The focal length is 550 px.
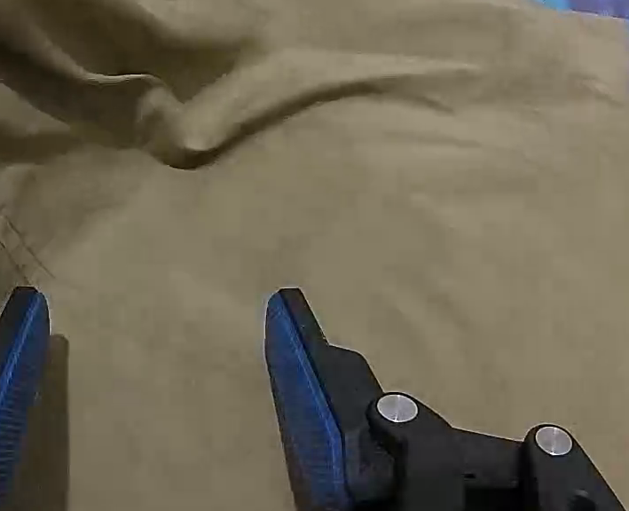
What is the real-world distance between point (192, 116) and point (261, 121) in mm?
22

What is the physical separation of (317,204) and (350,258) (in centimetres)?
2.0

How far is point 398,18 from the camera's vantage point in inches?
8.33

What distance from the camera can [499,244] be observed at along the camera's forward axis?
15.8cm

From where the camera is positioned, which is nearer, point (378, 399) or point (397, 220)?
point (378, 399)

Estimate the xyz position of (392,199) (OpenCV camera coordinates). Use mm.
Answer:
(24, -16, 165)

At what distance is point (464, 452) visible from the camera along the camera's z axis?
8.1 centimetres

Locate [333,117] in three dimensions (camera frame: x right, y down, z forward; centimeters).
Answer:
(0.7, -4.5, 18.1)

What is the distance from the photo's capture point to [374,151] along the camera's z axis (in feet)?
0.57

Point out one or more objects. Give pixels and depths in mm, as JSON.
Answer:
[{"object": "pants", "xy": [258, 114], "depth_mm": 172}]

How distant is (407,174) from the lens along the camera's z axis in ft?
0.56

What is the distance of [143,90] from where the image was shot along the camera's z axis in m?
0.16

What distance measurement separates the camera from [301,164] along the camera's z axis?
6.61 inches

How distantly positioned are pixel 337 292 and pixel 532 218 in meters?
0.07

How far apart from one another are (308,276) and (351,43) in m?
0.10

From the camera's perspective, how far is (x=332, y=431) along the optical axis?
0.08 meters
